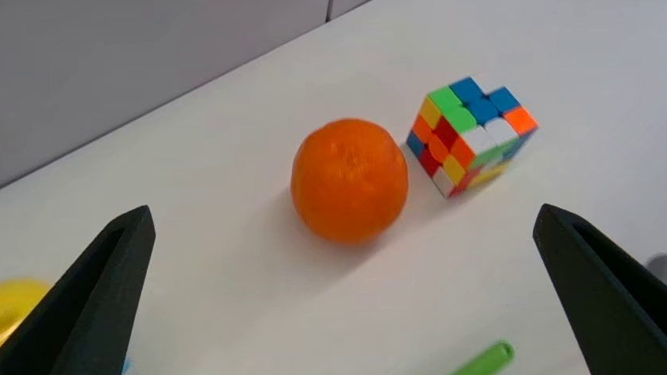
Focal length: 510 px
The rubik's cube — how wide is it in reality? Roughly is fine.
0.08 metres

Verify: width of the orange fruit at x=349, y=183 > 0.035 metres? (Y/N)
Y

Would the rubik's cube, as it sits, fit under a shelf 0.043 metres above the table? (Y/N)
N

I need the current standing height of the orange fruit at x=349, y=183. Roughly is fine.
It's 0.07 metres tall.

